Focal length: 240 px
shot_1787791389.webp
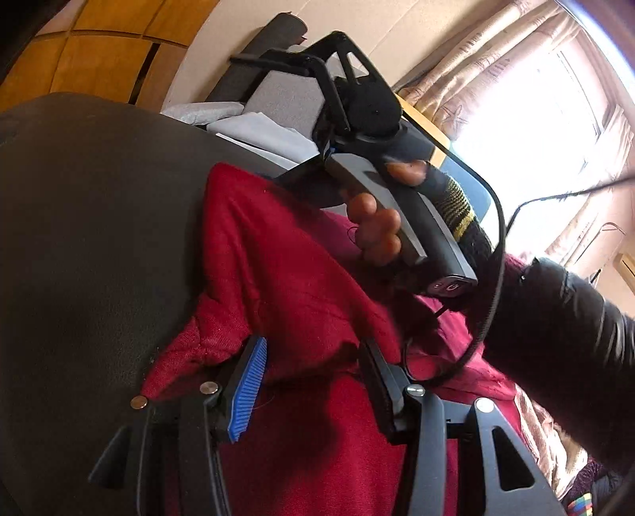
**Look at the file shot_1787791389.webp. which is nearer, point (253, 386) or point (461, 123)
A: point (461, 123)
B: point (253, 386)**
B

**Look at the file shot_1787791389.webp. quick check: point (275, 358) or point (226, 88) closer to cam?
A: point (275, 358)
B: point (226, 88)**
A

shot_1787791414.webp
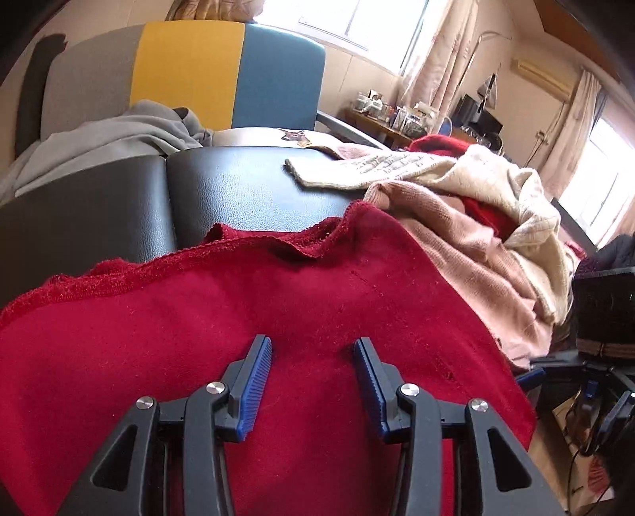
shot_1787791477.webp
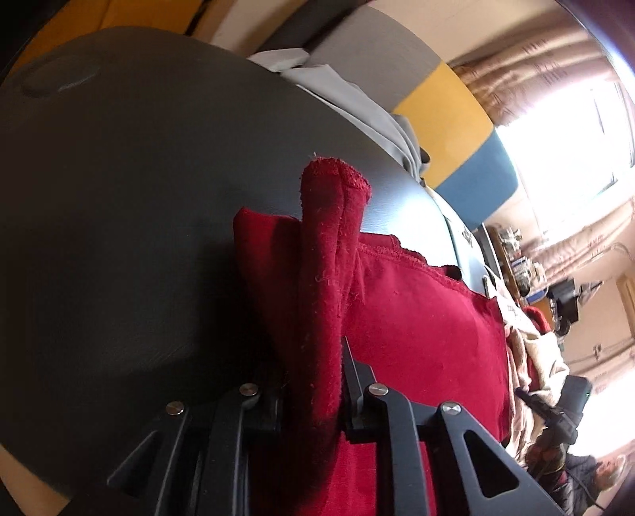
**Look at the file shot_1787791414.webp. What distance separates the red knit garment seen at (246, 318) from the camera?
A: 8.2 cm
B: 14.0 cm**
B

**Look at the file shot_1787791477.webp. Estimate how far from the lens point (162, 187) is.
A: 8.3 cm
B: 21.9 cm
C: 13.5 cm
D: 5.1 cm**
C

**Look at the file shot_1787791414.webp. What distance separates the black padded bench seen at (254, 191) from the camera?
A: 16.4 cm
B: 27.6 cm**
B

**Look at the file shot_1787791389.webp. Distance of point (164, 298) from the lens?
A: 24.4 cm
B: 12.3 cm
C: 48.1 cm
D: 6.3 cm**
B

